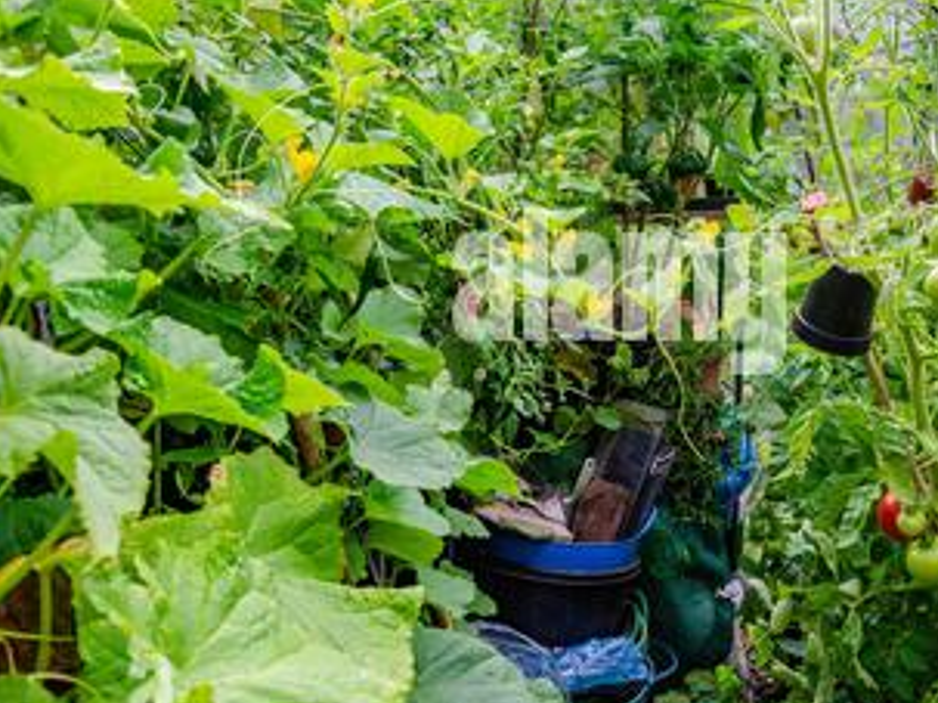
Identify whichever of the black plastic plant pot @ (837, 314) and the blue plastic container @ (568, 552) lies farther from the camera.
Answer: The blue plastic container.
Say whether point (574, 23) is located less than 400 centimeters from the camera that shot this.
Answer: Yes.
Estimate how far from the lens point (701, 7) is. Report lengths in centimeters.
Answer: 250.1 centimeters.
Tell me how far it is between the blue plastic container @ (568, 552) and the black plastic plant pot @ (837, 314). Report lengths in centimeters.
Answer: 80.1 centimeters.
